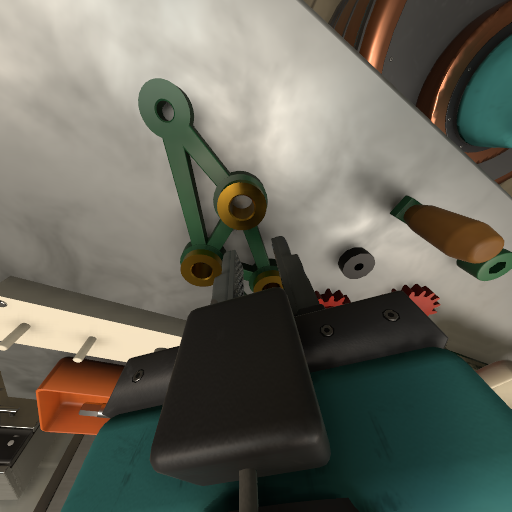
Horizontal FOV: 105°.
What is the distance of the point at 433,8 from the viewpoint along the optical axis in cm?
33.6

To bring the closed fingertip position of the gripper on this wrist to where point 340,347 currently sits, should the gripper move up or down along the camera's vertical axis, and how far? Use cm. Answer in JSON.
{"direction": "down", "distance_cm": 3.0}

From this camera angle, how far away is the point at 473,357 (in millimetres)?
330

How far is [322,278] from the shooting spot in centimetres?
20.7

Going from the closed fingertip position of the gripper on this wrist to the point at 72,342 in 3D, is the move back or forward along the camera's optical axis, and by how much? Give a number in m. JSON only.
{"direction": "forward", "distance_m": 0.043}

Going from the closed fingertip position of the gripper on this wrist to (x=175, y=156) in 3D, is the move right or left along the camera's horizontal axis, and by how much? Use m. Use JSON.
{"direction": "left", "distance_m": 0.052}

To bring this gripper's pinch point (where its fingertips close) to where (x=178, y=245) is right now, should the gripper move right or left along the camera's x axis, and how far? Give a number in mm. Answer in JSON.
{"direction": "left", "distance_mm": 69}

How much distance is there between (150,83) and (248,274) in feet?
0.469

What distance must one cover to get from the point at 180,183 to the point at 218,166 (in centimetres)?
2.9

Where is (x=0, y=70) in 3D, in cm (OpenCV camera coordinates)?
(-13.9, -10.1, 10.6)

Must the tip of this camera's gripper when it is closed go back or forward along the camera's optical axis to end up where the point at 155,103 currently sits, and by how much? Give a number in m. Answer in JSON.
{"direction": "back", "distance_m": 0.050}

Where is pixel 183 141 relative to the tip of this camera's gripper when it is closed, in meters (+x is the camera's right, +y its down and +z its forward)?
(-0.045, -0.069, -0.039)

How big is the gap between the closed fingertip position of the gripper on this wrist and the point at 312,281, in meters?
0.083

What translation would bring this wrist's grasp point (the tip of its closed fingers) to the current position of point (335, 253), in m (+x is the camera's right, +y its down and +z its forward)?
(0.077, 0.000, 0.031)

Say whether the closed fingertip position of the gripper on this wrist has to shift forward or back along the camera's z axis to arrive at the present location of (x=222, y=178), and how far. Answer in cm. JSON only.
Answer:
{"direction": "back", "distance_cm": 2.6}

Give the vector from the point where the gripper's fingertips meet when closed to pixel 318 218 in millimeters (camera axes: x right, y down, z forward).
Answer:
(53, -30, 9)

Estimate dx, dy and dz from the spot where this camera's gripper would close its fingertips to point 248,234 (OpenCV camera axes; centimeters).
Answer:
(-0.6, -1.6, 0.0)

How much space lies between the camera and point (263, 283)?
0.174 metres

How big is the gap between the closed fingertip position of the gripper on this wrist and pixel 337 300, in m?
0.114

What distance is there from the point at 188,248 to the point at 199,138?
8.1cm
